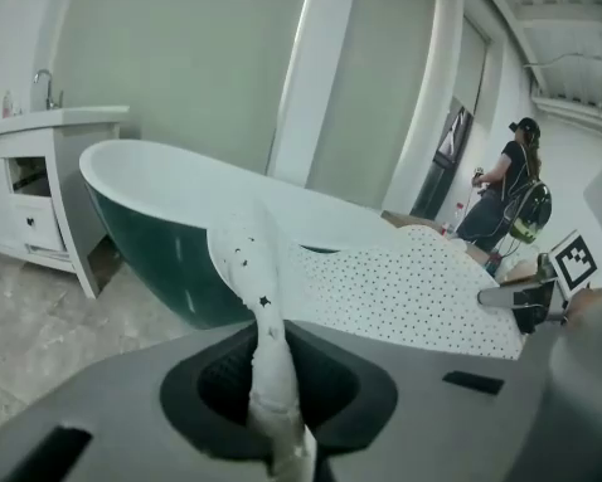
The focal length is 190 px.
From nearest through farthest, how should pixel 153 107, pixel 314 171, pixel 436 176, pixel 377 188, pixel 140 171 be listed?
pixel 140 171 → pixel 153 107 → pixel 314 171 → pixel 377 188 → pixel 436 176

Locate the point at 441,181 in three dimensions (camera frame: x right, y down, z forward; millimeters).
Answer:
(1566, -619, 1846)

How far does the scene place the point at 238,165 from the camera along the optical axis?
1069mm

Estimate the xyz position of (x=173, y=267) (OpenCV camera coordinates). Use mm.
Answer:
(-280, 63, 362)

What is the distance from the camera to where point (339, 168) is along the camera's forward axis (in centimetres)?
130.1

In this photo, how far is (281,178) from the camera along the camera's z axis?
1.049m

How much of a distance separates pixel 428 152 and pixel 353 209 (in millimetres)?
796

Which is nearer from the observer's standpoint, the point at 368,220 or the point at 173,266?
the point at 173,266

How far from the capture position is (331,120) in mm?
1098

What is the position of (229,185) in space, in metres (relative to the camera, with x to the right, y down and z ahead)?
(-0.358, -0.283, 0.892)

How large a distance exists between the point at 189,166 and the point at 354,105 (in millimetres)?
1099

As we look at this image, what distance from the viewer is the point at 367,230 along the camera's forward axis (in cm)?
103.3

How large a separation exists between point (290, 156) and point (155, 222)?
33.99 inches

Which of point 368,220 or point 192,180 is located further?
point 368,220

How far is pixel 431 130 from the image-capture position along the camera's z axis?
3.755 ft

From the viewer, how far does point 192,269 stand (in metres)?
0.378

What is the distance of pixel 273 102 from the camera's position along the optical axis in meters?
0.935

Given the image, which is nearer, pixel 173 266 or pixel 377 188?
pixel 173 266

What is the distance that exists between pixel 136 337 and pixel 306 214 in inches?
40.22

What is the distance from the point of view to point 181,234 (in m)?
0.320

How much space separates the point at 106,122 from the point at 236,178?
0.686 meters

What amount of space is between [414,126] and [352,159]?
2.024ft

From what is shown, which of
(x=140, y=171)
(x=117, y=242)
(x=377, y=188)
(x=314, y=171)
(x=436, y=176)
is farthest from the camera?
(x=436, y=176)
